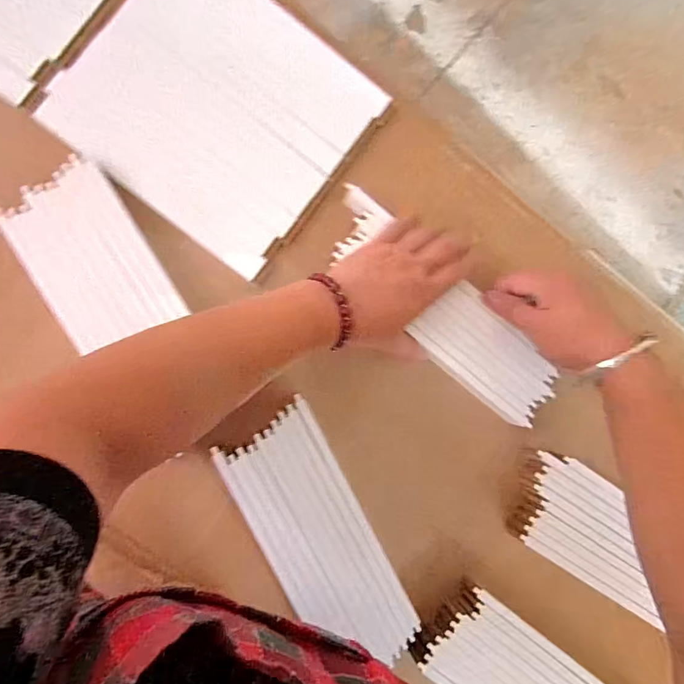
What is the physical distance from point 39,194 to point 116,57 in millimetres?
143

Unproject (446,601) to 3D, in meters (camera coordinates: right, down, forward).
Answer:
(0.099, 0.252, 0.412)

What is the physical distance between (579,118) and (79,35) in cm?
49.3

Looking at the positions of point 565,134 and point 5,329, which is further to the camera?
point 565,134

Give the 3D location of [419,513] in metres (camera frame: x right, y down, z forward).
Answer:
(0.073, 0.170, 0.422)

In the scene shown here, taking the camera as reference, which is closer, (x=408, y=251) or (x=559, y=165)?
(x=408, y=251)

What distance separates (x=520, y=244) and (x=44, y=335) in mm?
446

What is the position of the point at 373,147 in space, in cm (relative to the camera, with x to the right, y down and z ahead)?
(2.8, -18.5, 42.3)

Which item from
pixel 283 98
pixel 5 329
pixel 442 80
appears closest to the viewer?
pixel 5 329

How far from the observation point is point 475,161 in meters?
0.448

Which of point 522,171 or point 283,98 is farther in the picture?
point 522,171

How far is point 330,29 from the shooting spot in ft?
1.386

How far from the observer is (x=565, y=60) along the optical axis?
484mm

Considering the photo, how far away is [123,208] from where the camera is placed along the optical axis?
0.354 m

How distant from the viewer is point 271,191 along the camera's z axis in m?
0.395

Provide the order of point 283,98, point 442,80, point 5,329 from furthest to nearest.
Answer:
point 442,80 > point 283,98 > point 5,329

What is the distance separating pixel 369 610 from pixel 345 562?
0.160 feet

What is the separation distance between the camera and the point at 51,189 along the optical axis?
0.338 m

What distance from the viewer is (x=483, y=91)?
460mm

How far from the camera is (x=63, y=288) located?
0.335m

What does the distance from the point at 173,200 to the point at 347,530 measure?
334 mm

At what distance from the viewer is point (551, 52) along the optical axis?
0.482 metres

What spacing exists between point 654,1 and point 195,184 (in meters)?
0.530
